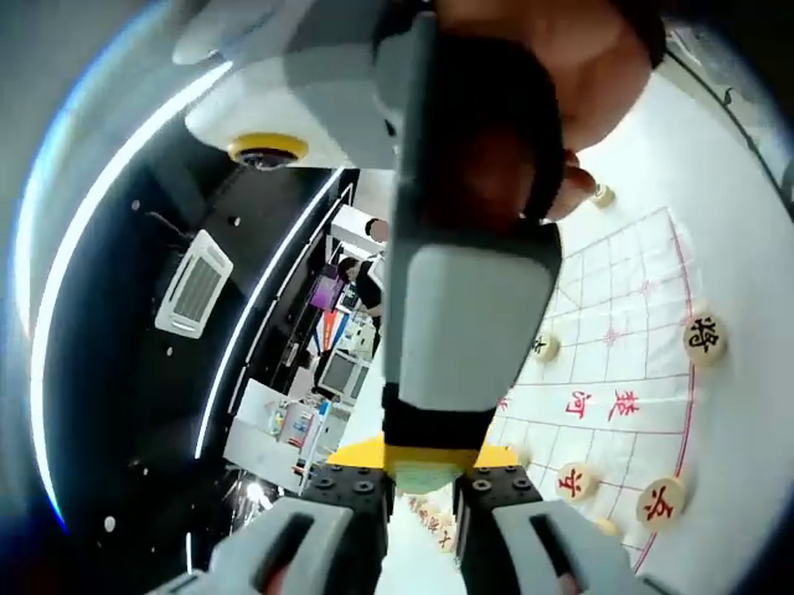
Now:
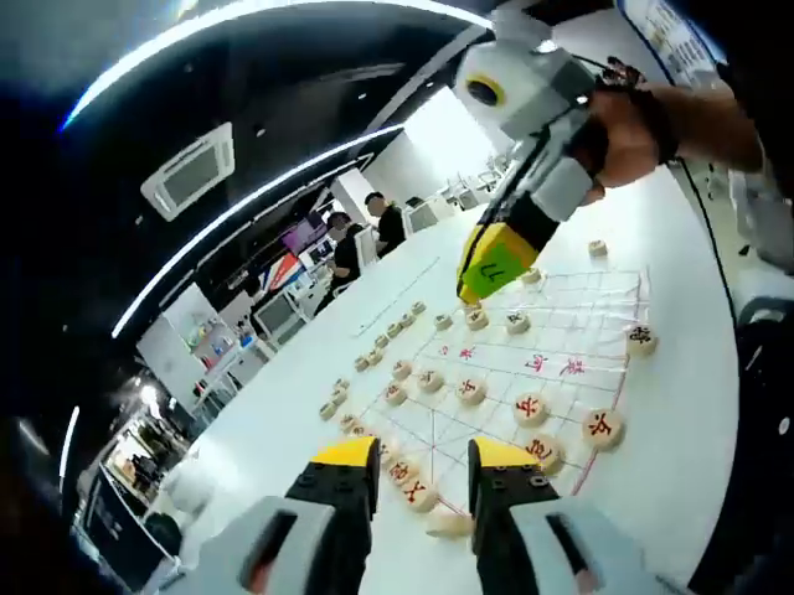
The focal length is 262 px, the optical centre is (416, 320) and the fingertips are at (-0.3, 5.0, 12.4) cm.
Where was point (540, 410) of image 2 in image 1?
[587, 485]
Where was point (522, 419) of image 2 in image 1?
[568, 499]
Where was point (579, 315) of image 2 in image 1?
[615, 313]
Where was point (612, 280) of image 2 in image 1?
[639, 238]
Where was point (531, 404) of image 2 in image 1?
[575, 480]
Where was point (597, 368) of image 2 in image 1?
[654, 400]
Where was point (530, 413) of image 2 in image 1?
[575, 492]
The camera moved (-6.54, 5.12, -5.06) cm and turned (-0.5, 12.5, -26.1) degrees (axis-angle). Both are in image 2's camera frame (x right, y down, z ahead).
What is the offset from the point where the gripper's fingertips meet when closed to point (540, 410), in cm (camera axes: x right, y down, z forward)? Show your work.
Same point in image 1: (587, 485)
Lens distortion: large, but it mostly cancels out here
Corrected for the turn = (587, 485) rotated by (0.5, -12.5, 26.1) degrees = (437, 511)
Parallax in x = 437 - 540 = -103 px
Pixels from centre = 437 - 416 = 21 px
Depth = (focal length × move right - pixels from centre × move ahead) / parallax = (262 × (-6.54) - 21 × (-5.06)) / (-103) = (-1713.48 - (-106.26)) / (-103) = -1607.22 / (-103) = 15.6 cm
Right of the camera ≈ 8.4 cm
Down from the camera ≈ 6.1 cm
From the fingertips = (right, down, depth) - fingertips = (8.4, 6.1, 15.6) - (-0.3, 5.0, 12.4) = (8.7, 1.1, 3.2) cm
Between the fingers? no
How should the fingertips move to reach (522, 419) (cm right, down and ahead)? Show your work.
Same point in image 1: (568, 499)
Lens distortion: large, but it mostly cancels out here
Corrected for the turn = (568, 499) rotated by (0.5, -12.5, 26.1) degrees = (416, 518)
Parallax in x = 416 - 522 = -106 px
Pixels from centre = 416 - 416 = 0 px
Depth = (focal length × move right - pixels from centre × move ahead) / parallax = (262 × (-6.54) - 0 × (-5.06)) / (-106) = (-1713.48 - 0) / (-106) = -1713.48 / (-106) = 16.2 cm
Right of the camera ≈ 7.3 cm
Down from the camera ≈ 6.9 cm
From the fingertips = (right, down, depth) - fingertips = (7.3, 6.9, 16.2) - (-0.3, 5.0, 12.4) = (7.6, 1.9, 3.8) cm
Between the fingers? no
